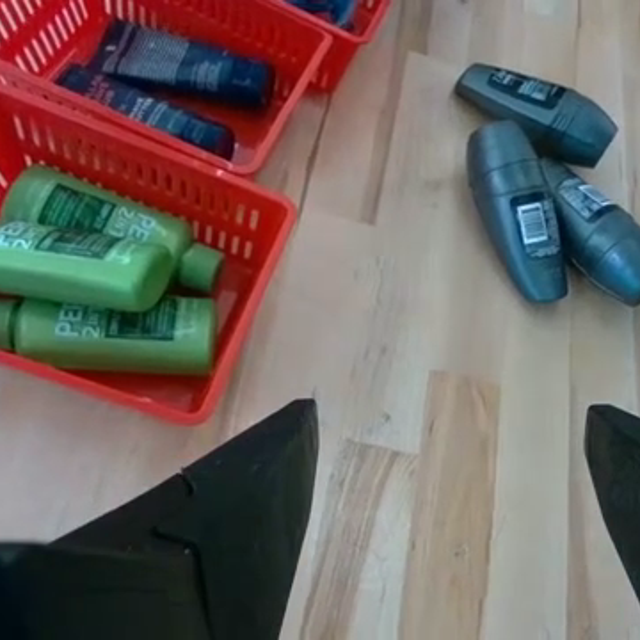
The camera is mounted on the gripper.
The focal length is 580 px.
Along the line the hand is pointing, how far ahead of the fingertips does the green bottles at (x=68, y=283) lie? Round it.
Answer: In the gripper's forward direction, the gap from the tips to the green bottles at (x=68, y=283) measures 0.13 m.
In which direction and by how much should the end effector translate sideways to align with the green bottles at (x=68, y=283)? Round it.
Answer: The horizontal offset in the image from the tool tip to the green bottles at (x=68, y=283) is 0.15 m left.
